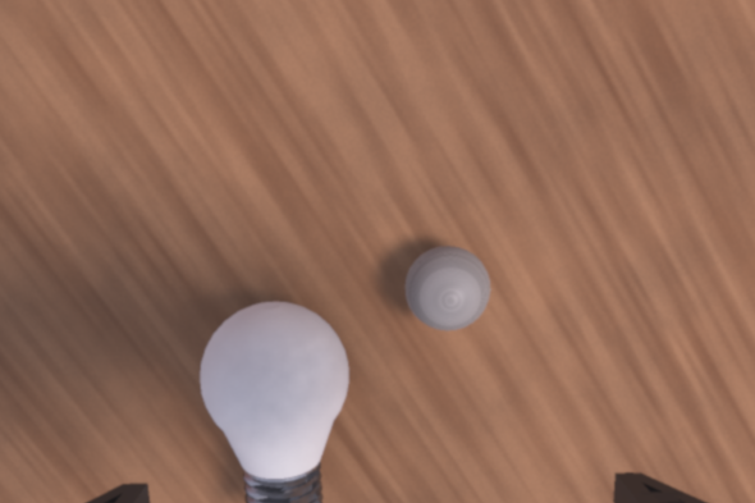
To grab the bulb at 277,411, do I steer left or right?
Left.
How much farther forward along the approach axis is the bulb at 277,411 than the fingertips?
2.6in.
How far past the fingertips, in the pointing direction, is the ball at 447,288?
3.3in.
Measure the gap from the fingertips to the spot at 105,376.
5.9in.
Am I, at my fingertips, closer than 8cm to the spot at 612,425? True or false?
False.
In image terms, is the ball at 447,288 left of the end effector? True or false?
False.
